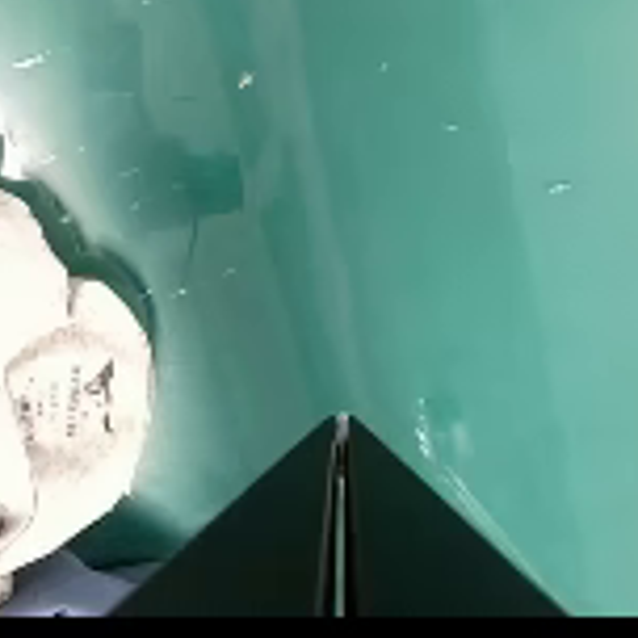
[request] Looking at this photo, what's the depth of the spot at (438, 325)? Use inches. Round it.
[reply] 15
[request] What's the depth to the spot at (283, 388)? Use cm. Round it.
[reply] 38
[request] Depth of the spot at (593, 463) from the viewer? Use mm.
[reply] 411
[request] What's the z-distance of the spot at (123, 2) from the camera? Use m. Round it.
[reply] 0.34
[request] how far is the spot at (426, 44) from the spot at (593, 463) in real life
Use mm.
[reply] 182
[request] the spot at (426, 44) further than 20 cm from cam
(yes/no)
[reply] yes
